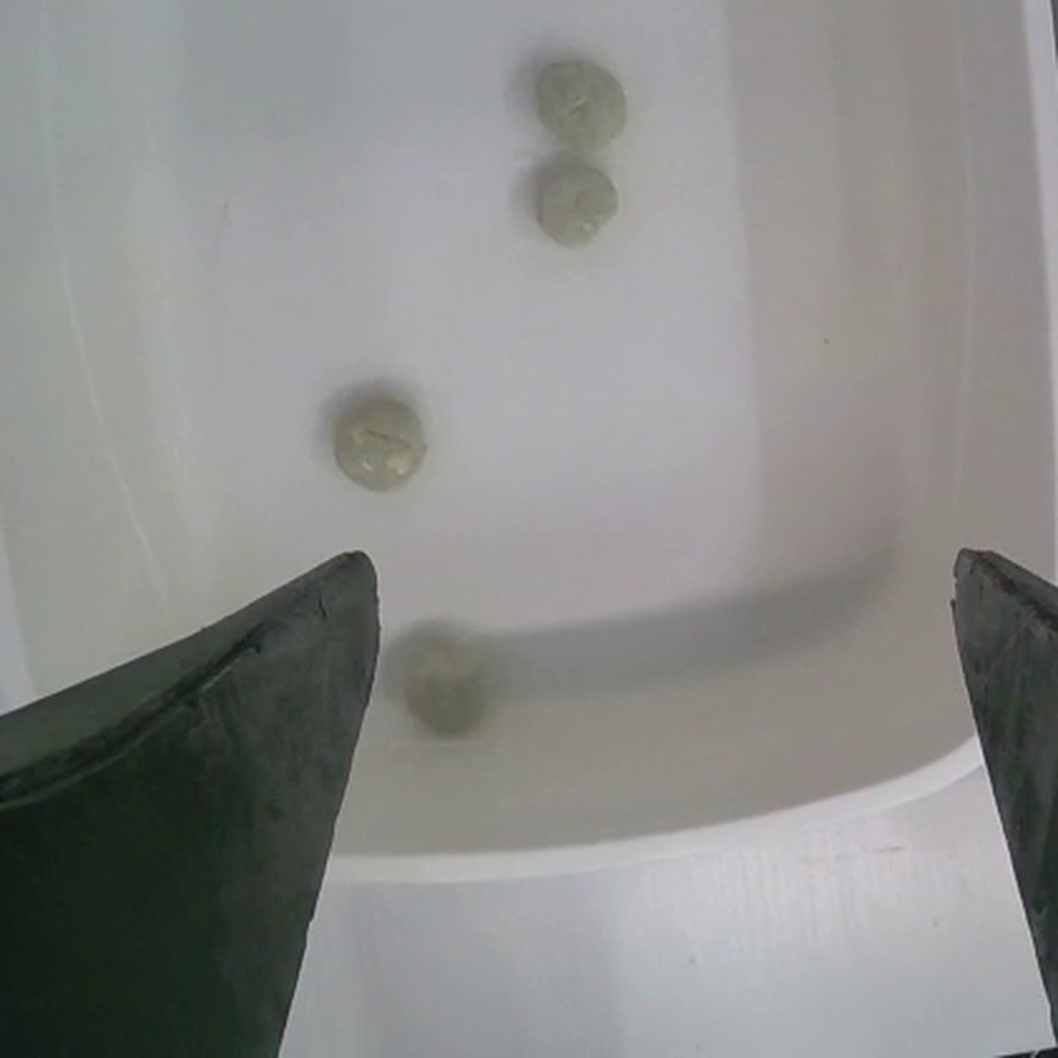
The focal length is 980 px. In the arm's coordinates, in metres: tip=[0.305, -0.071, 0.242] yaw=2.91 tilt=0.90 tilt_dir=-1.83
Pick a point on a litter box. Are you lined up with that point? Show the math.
Litter box: at (232, 139)
Where the gripper would land if it went straight down: (655, 522)
Error right in the image ≈ -0.159 m
Error up in the image ≈ 0.146 m
Image right, in the arm's axes = (cos(yaw), sin(yaw)) = (cos(2.91), sin(2.91)) = (-0.973, 0.230)
Image up, in the arm's axes = (-sin(yaw), cos(yaw)) = (-0.230, -0.973)
Move = error right · image right + error up · image up = -0.159 · (-0.973, 0.230) + 0.146 · (-0.230, -0.973) = (0.121, -0.179) m
Goal = tip + move = (0.305, -0.071) + (0.121, -0.179) = (0.426, -0.250) m
Length of the move = √(0.121² + (-0.179)²) = 0.216 m
Lined up (within 0.02 m)? 0.216 ≥ 0.02, so no
